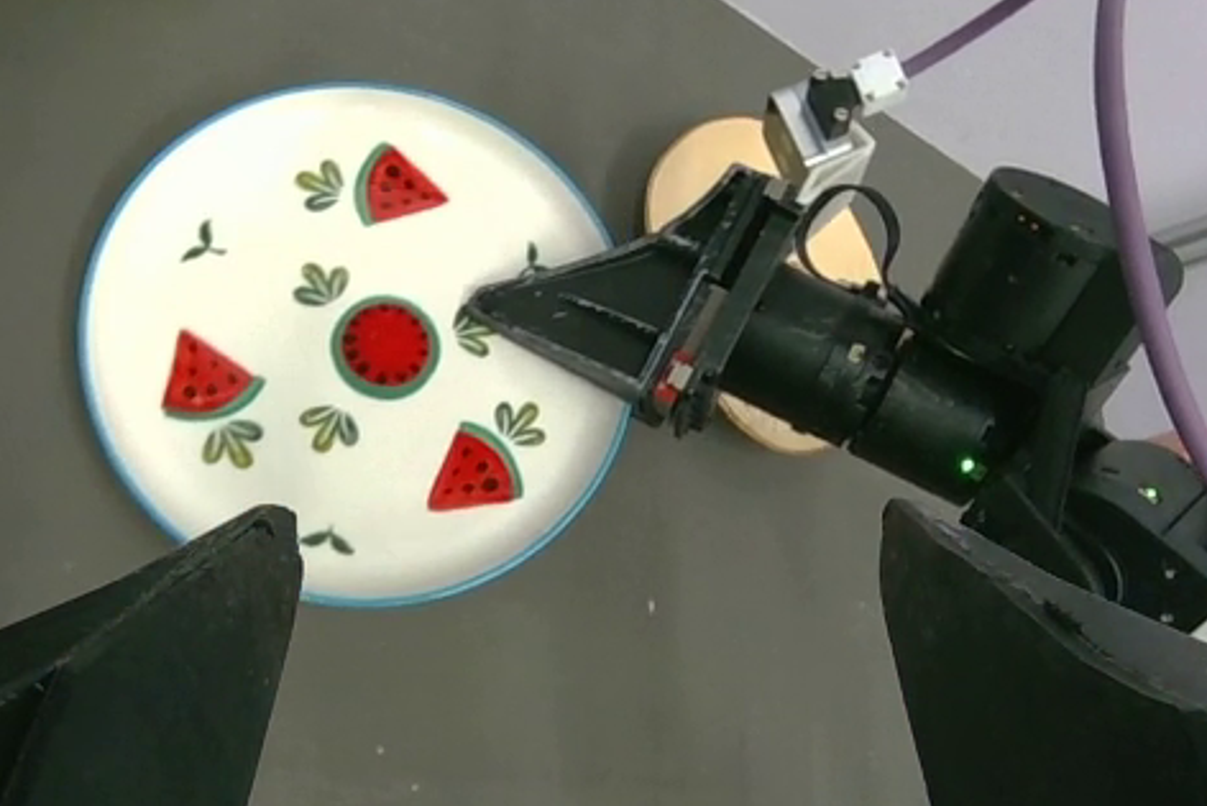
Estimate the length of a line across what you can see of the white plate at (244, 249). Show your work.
True span ≈ 21.7 cm
Edge pixels: (322, 88), (375, 605)
Span in pixels = sqrt((375 - 322)^2 + (605 - 88)^2) = 520 px
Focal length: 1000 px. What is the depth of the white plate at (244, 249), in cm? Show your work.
Depth = focal length * true span / span in pixels = 1000 * 21.7 / 520 = 41.7 cm
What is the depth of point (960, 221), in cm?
78.3
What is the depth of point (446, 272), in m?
0.42
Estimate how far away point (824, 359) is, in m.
0.36
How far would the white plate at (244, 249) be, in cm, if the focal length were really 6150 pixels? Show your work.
Depth = focal length * true span / span in pixels = 6150 * 21.7 / 520 = 256.6 cm
